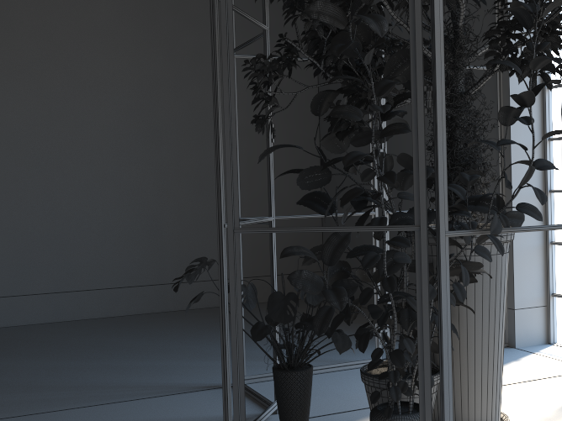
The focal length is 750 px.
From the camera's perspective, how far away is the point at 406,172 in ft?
12.0

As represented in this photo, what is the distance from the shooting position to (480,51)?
13.1 ft

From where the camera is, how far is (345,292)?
9.68 ft

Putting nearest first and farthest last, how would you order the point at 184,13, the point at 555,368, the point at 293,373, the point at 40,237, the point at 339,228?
the point at 339,228 < the point at 293,373 < the point at 555,368 < the point at 40,237 < the point at 184,13

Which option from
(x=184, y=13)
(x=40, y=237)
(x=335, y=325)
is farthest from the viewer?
(x=184, y=13)

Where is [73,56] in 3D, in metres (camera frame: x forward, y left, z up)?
(8.02, 2.21, 1.64)

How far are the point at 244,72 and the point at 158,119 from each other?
1.18 meters

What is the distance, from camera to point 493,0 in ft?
19.8

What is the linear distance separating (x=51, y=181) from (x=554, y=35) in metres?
5.89

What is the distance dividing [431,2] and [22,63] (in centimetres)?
598

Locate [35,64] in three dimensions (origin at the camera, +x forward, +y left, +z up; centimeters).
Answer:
(788, 256, 153)

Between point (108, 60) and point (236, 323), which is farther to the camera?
point (108, 60)

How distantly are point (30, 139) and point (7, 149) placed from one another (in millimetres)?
259

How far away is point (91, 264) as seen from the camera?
26.6 ft

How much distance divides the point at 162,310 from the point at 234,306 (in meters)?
5.48

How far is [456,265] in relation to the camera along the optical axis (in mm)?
3699

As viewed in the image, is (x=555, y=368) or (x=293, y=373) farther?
(x=555, y=368)

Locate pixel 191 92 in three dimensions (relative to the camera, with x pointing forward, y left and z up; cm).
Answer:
(852, 102, 135)

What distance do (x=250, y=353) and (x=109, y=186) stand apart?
2991 mm

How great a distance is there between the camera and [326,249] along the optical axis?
3039 millimetres

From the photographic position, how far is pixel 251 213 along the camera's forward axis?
881 cm

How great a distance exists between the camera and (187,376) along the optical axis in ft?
17.7

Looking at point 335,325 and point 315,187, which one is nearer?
point 335,325
